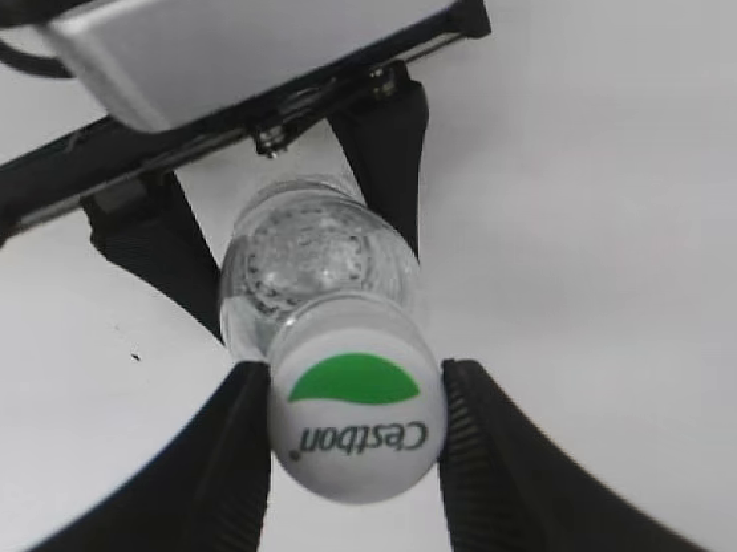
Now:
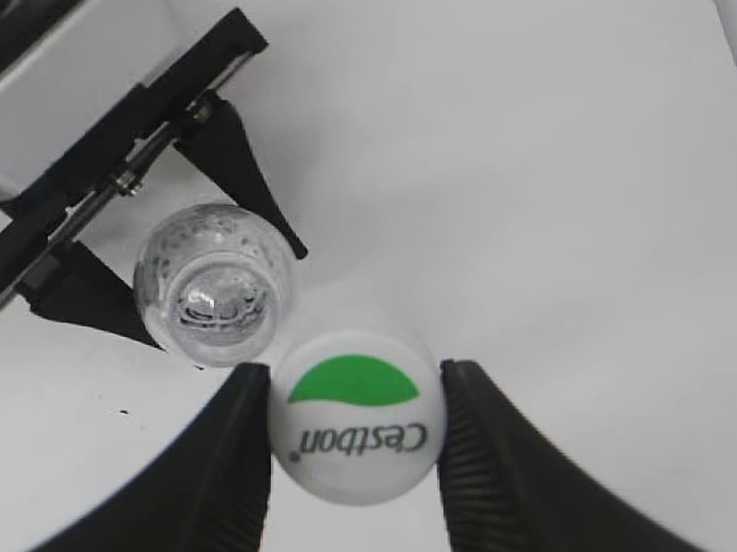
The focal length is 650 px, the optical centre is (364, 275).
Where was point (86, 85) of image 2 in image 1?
[319, 20]
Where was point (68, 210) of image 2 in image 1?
[181, 131]
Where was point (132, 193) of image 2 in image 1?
[272, 155]
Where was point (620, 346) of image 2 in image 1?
[688, 509]
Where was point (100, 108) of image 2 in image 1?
[320, 58]
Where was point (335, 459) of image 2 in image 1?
moved
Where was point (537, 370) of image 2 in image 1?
hidden
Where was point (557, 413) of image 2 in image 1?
out of view
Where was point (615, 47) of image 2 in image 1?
out of view
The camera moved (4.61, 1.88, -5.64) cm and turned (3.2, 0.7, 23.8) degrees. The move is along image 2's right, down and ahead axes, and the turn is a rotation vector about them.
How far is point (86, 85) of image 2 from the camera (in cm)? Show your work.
Match in image 1: (319, 20)
Lens distortion: small
With the camera's turn undone = (319, 20) rotated by (-3.2, -0.7, -23.8) degrees = (222, 100)
Parallax in x = 222 - 86 = 136 px
Pixels from centre = 222 - 364 = -142 px
Depth = (focal length × move right - pixels from centre × move ahead) / parallax = (650 × 4.61 - (-142) × (-5.64)) / 136 = (2996.5 - 800.88) / 136 = 2195.62 / 136 = 16.1 cm
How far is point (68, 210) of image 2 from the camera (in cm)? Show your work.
Match in image 1: (181, 131)
Lens distortion: small
With the camera's turn undone = (181, 131) rotated by (-3.2, -0.7, -23.8) degrees = (139, 254)
Parallax in x = 139 - 68 = 71 px
Pixels from centre = 139 - 364 = -225 px
Depth = (focal length × move right - pixels from centre × move ahead) / parallax = (650 × 4.61 - (-225) × (-5.64)) / 71 = (2996.5 - 1269) / 71 = 1727.5 / 71 = 24.3 cm
